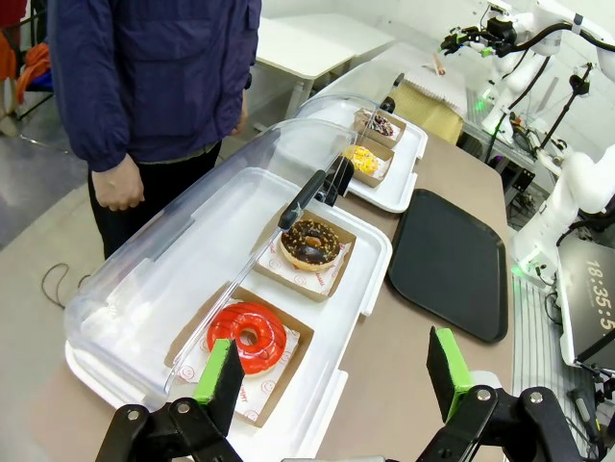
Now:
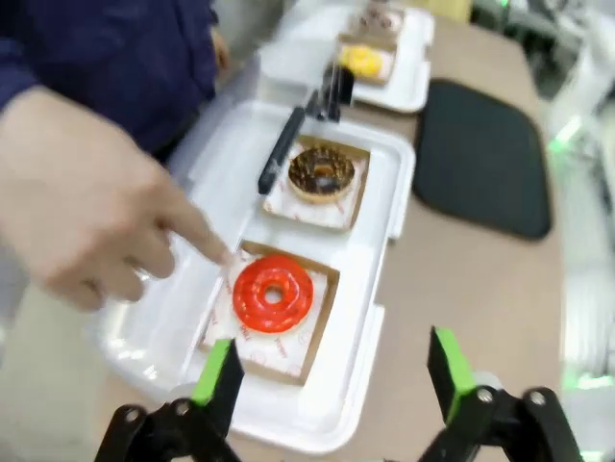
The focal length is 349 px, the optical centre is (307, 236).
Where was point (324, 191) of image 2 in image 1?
[310, 259]
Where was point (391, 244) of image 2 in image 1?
[361, 321]
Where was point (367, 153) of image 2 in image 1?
[353, 237]
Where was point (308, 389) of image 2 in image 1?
[263, 433]
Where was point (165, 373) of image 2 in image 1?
[122, 387]
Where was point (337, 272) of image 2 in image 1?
[311, 332]
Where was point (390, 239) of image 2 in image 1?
[362, 315]
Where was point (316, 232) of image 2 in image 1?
[295, 295]
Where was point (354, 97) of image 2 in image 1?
[348, 188]
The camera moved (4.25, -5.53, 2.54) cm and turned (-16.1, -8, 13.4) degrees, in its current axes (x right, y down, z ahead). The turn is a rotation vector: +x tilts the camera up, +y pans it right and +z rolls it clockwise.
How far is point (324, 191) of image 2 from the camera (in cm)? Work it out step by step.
Match in image 1: (310, 259)
Lens distortion: small
Corrected for the turn = (310, 259) rotated by (16.1, 8, -13.4) degrees = (353, 153)
Shift in y = 153 - 191 = -38 px
Pixels from centre = 153 - 236 = -83 px
Depth = (focal length × move down - pixels from centre × move ahead) / shift = (349 × (-5.53) - (-83) × 2.54) / (-38) = (-1929.97 - (-210.82)) / (-38) = -1719.15 / (-38) = 45.2 cm
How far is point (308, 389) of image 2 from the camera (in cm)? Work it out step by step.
Match in image 1: (263, 433)
Lens distortion: too large to triangulate
Depth by eye ≈ 36.6 cm
